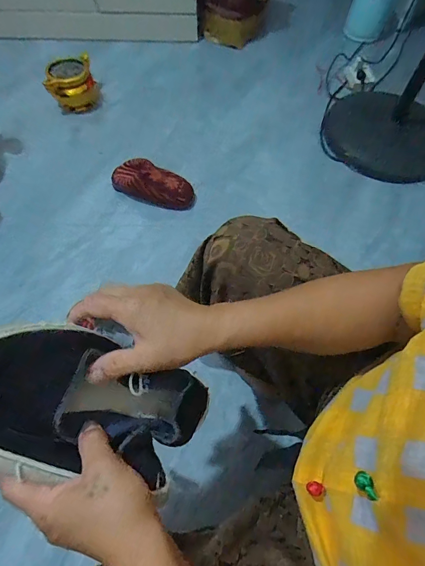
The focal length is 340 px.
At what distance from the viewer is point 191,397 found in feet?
1.163

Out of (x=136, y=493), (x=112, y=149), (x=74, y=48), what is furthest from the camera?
(x=74, y=48)

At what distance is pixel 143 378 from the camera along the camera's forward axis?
0.298m

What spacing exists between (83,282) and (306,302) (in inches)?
27.64

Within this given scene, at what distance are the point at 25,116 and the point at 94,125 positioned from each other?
0.236 meters

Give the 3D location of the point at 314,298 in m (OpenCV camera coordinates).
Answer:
(0.100, 0.015, 0.334)

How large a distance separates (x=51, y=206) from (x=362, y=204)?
3.034ft

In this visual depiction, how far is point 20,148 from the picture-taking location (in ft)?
3.763

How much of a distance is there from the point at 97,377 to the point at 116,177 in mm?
808

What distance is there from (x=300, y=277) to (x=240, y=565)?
295 millimetres

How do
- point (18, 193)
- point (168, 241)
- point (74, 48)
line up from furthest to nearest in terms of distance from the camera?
point (74, 48) → point (18, 193) → point (168, 241)

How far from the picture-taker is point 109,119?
1274mm

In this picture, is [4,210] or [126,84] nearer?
[4,210]

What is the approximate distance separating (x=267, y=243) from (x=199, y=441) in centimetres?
48.6

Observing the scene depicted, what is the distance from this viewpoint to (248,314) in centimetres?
32.3

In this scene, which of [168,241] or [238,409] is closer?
[238,409]

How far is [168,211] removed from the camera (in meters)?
0.965

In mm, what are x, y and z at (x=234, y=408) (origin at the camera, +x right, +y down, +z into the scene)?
(45, 261, 710)

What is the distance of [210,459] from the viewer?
67.9cm

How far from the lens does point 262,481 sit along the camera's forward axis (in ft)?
2.204

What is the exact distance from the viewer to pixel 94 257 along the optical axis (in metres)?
0.923

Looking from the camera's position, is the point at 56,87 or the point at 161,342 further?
the point at 56,87

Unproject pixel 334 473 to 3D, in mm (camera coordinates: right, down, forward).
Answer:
(105, 165, 295)
